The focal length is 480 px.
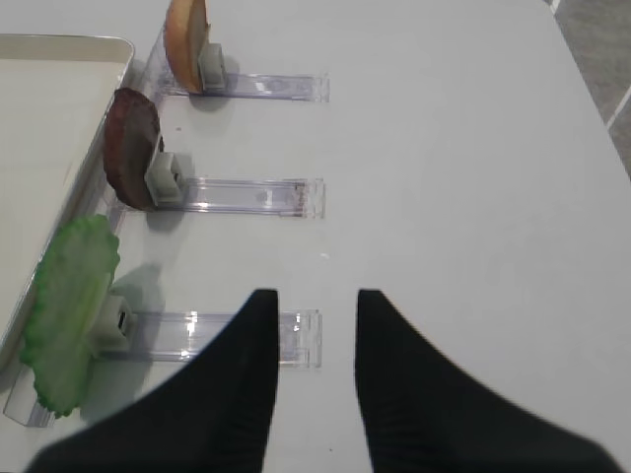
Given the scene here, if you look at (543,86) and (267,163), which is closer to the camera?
(267,163)

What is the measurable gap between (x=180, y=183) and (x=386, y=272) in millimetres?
183

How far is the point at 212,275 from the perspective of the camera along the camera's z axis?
0.361 metres

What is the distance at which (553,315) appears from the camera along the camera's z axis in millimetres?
349

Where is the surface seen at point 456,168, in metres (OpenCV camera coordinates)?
(0.125, -0.048, 0.435)

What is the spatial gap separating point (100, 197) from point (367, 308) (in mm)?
357

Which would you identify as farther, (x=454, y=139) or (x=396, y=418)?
(x=454, y=139)

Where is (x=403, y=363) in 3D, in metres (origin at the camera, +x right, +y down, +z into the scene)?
(0.015, 0.024, 0.083)

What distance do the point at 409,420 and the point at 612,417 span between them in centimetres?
31.4

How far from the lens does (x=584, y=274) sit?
0.370 meters

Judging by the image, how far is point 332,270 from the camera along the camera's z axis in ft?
1.205

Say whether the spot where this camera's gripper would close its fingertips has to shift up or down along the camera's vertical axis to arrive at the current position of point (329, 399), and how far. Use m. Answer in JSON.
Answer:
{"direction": "down", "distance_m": 0.089}

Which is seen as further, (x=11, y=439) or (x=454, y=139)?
(x=454, y=139)

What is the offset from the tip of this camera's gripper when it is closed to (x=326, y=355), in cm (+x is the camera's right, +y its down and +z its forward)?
(0.6, 6.6, 20.4)

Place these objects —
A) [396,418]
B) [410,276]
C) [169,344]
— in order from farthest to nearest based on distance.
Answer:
[410,276]
[169,344]
[396,418]

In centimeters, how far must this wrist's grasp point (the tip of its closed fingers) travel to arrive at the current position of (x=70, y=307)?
19.9

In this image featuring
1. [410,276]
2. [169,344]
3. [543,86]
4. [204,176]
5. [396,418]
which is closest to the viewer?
[396,418]

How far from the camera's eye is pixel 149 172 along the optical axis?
1.208 feet

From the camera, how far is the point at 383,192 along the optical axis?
0.416 metres

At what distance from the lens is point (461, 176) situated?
429mm

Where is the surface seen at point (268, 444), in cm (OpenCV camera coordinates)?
(-3.0, 13.5, 29.2)

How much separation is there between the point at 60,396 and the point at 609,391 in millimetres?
335

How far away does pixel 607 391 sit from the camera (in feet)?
1.043

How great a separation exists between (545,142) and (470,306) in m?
0.199

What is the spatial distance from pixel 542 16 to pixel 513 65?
0.119m

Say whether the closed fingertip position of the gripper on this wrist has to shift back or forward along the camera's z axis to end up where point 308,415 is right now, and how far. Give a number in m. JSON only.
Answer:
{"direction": "forward", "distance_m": 0.181}

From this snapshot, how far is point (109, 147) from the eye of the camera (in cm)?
32.5
